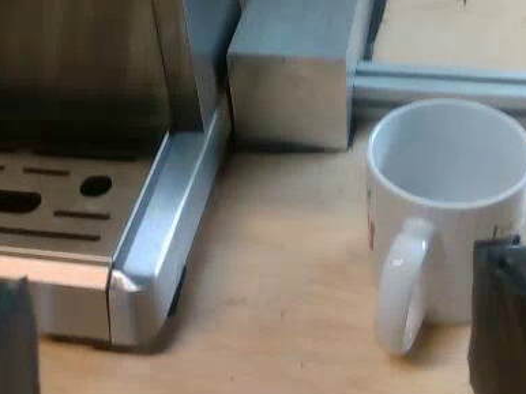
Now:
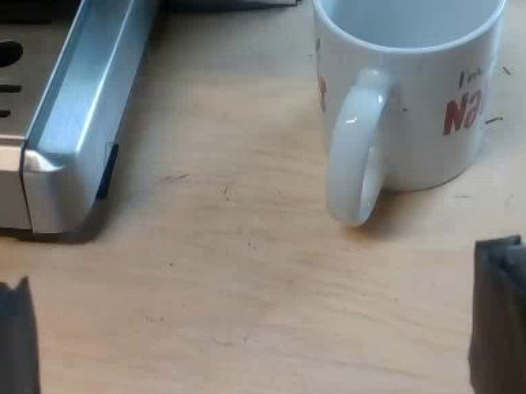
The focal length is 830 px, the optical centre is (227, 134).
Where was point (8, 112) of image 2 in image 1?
[98, 237]
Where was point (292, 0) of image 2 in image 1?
[344, 146]
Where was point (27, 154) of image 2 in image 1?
[114, 275]
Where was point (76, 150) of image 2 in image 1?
[155, 273]
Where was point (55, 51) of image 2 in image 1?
[139, 185]
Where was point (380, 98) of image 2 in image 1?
[424, 244]
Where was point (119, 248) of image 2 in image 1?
[185, 363]
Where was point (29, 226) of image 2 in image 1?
[108, 337]
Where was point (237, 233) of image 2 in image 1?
[291, 356]
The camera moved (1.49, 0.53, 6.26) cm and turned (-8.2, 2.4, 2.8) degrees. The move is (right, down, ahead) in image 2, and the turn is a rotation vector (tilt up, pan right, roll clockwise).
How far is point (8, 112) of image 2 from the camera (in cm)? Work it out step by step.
Same point in image 1: (98, 237)
Lens distortion: small
With the camera's turn undone = (98, 237) rotated by (8.2, -2.4, -2.8) degrees = (66, 125)
Disparity in x = 66 - 8 = 58 px
Pixels from centre = 66 - 227 = -161 px
Depth = (focal length * move right - pixels from centre * move ahead) / disparity = (830 * 1.49 - (-161) * 6.26) / 58 = (1236.7 - (-1007.86)) / 58 = 2244.56 / 58 = 38.7 cm
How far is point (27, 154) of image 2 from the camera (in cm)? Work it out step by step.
Same point in image 1: (114, 275)
Lens distortion: small
With the camera's turn undone = (114, 275) rotated by (8.2, -2.4, -2.8) degrees = (84, 162)
Disparity in x = 84 - 27 = 57 px
Pixels from centre = 84 - 227 = -143 px
Depth = (focal length * move right - pixels from centre * move ahead) / disparity = (830 * 1.49 - (-143) * 6.26) / 57 = (1236.7 - (-895.18)) / 57 = 2131.88 / 57 = 37.4 cm
